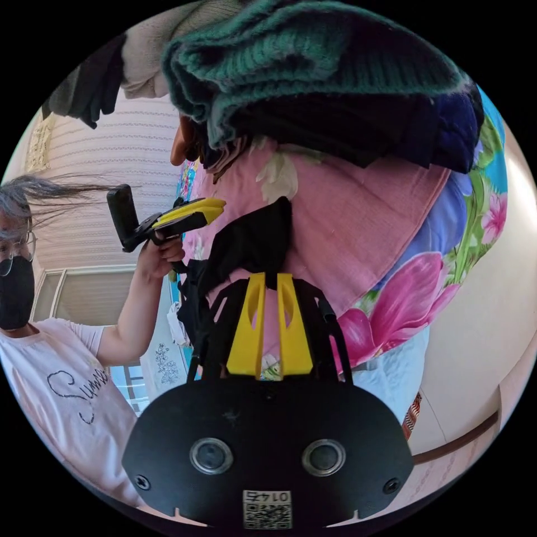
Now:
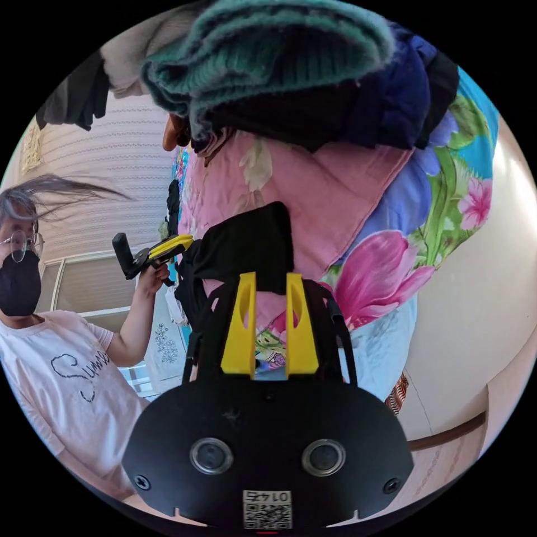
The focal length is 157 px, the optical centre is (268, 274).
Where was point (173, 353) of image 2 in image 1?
[173, 374]
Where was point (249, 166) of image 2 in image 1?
[268, 181]
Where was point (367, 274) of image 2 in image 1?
[405, 298]
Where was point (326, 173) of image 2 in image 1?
[365, 190]
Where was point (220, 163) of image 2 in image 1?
[231, 179]
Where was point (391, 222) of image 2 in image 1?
[433, 244]
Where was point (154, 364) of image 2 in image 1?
[153, 384]
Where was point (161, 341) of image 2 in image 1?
[162, 361]
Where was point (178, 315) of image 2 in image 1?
[180, 336]
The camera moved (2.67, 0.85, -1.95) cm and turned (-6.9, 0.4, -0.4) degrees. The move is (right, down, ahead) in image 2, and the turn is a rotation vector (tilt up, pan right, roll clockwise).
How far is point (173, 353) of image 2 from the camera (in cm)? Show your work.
In image 1: (173, 374)
Lens distortion: too large to triangulate
Depth ≈ 121.6 cm
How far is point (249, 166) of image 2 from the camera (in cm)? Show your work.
In image 1: (268, 181)
Lens distortion: too large to triangulate
Depth ≈ 19.4 cm
